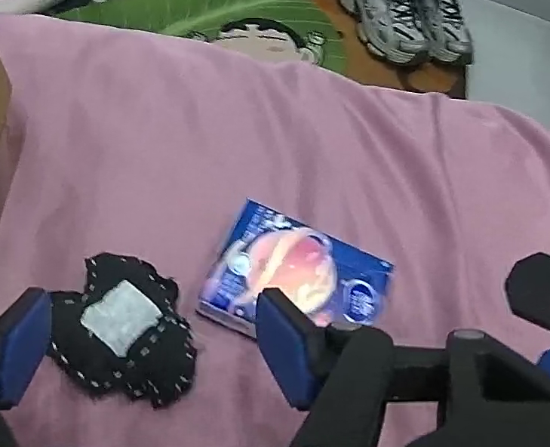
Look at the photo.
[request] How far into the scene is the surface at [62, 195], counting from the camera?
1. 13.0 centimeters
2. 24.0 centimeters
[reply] 2.
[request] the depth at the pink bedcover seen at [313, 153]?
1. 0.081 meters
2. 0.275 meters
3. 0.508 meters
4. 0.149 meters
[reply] 2.
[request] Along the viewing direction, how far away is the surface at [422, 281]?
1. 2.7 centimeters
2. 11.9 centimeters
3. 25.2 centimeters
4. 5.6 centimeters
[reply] 3.
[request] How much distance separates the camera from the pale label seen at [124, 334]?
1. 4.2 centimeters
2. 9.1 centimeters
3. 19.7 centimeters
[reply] 3.
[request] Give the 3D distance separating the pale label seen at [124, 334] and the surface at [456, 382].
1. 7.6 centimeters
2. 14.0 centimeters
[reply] 2.
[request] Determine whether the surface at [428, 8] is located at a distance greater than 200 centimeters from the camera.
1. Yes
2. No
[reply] 2.
